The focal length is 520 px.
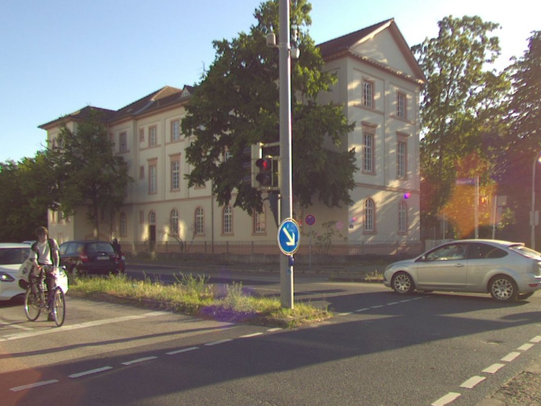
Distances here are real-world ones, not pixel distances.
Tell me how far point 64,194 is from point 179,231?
10.7 m

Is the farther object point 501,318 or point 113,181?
point 113,181

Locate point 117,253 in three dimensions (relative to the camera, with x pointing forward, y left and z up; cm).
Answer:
(1938, 571, -184)

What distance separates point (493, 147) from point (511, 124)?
2.43m

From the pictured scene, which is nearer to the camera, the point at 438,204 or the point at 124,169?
the point at 438,204

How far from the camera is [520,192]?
134 ft

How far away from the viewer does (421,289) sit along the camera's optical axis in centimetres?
1337

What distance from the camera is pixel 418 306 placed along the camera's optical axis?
35.7 feet

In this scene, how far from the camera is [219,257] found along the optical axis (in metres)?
33.5

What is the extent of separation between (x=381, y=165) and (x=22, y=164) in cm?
4439

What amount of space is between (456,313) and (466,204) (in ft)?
105

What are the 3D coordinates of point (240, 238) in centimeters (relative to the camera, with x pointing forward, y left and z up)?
(3836, 220, -262)

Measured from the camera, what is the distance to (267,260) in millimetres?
30608

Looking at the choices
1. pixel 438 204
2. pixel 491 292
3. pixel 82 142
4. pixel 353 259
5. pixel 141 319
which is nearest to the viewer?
pixel 141 319

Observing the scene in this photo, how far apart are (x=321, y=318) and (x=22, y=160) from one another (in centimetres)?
5930

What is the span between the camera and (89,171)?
45.0m

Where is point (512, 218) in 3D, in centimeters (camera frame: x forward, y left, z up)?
(4158, -1989, -126)

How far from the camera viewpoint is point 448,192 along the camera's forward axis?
3831cm

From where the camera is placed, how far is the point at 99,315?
34.0 feet

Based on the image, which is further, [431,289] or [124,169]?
[124,169]

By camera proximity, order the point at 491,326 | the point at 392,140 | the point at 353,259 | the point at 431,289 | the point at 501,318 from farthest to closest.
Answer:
the point at 392,140, the point at 353,259, the point at 431,289, the point at 501,318, the point at 491,326

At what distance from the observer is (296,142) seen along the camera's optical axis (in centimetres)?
2652

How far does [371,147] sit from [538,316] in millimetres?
25249
